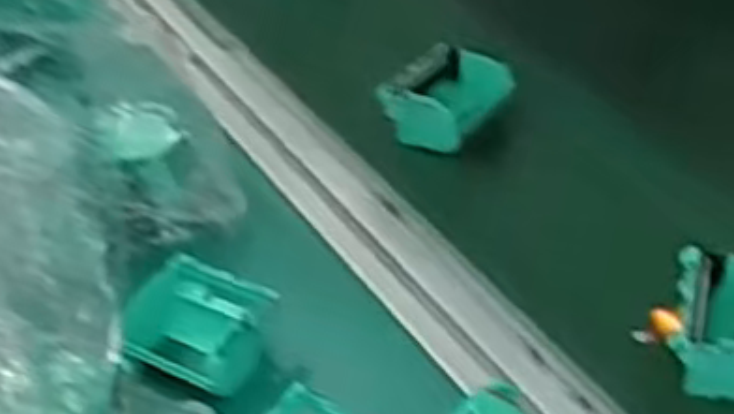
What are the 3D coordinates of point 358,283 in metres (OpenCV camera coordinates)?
(-0.005, 0.045, 0.685)

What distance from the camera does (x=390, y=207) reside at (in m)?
0.730

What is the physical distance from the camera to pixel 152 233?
0.714 m

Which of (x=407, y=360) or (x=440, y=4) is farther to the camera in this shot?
(x=440, y=4)

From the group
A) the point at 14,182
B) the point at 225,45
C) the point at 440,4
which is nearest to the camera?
the point at 14,182

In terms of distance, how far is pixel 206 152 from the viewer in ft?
2.414

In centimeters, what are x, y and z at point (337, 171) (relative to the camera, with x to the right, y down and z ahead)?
(-1.9, -2.3, 75.9)

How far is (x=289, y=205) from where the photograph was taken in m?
0.733

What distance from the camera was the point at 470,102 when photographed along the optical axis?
0.784 m

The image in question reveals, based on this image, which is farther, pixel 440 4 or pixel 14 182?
pixel 440 4

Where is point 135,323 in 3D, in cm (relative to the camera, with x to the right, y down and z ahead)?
(-12.3, 6.2, 63.0)

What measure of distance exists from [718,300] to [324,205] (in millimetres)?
248

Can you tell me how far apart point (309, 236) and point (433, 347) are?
0.119m

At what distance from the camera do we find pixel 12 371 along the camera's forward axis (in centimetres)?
48.7

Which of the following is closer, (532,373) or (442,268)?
(532,373)

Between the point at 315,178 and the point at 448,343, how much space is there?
0.165 meters

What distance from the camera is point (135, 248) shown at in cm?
69.9

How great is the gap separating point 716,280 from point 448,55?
0.266 m

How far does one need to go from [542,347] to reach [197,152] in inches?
9.93

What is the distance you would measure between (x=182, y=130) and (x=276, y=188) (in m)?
0.068

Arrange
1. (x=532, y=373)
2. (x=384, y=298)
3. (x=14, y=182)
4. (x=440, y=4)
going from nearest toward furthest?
(x=14, y=182) < (x=532, y=373) < (x=384, y=298) < (x=440, y=4)

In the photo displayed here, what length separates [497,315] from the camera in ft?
2.111

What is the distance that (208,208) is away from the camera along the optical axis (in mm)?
728
